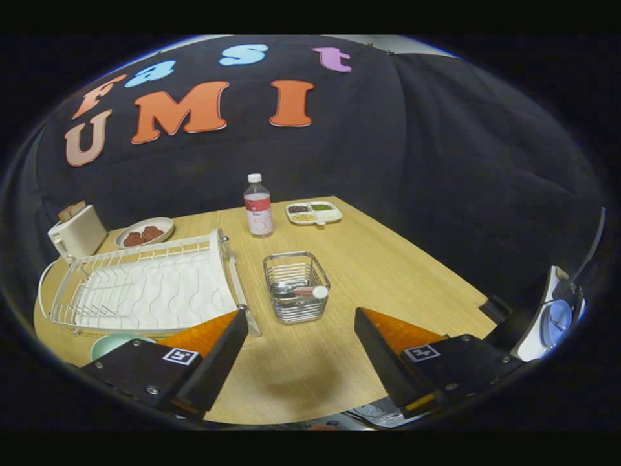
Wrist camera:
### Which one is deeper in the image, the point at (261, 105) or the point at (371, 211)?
The point at (371, 211).

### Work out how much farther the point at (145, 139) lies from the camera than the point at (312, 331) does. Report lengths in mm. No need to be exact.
211 mm.

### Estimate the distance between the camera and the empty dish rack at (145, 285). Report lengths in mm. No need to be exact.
321 mm.

